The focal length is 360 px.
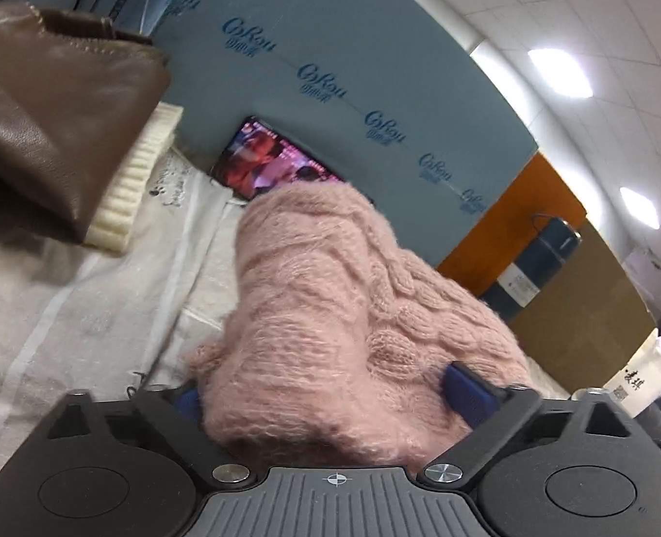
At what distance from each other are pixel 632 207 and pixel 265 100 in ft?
17.919

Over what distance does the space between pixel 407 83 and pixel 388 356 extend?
0.315 metres

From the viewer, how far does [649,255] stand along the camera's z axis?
166.50 inches

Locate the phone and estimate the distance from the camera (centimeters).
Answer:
(274, 161), 32.9 centimeters

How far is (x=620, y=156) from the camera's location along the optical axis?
9.879 ft

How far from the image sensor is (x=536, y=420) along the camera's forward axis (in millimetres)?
78

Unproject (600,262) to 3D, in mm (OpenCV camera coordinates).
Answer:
(509, -16, 549)

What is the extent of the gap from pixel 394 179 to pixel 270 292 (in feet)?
1.080

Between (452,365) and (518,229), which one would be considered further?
(518,229)

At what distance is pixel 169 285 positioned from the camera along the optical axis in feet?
0.577

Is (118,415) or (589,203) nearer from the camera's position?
(118,415)

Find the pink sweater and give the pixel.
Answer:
(338,324)

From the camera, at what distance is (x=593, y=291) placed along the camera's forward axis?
57.6 centimetres

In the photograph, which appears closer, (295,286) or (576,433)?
(576,433)

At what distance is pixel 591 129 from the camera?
313.2cm

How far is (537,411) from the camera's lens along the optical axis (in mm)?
79

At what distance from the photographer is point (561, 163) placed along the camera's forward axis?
4.005 meters

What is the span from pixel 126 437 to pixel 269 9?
0.337 metres

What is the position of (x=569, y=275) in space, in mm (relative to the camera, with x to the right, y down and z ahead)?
(439, 10, 567)
